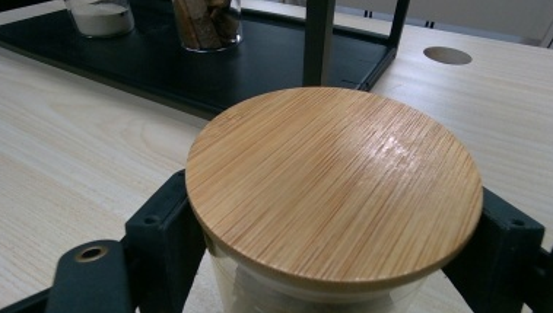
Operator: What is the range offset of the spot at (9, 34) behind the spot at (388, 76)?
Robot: around 0.045 m
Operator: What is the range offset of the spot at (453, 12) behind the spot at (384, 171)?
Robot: around 1.280 m
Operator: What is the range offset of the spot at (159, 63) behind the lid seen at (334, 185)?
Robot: around 0.233 m
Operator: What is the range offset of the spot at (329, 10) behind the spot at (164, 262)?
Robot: around 0.074 m
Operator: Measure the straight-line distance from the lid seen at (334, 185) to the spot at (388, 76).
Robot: around 0.268 m
